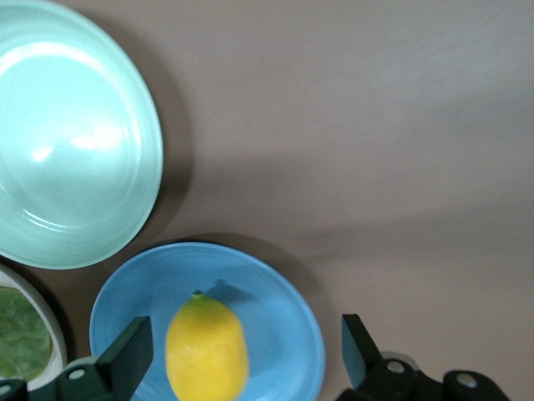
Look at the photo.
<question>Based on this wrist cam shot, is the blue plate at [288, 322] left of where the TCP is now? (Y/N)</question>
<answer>N</answer>
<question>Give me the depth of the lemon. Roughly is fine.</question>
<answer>222 millimeters</answer>
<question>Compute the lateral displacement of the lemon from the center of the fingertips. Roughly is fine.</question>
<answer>31 millimeters left</answer>
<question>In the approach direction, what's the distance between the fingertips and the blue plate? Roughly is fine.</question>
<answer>88 millimeters</answer>
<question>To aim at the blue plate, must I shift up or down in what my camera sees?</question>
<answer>Down</answer>
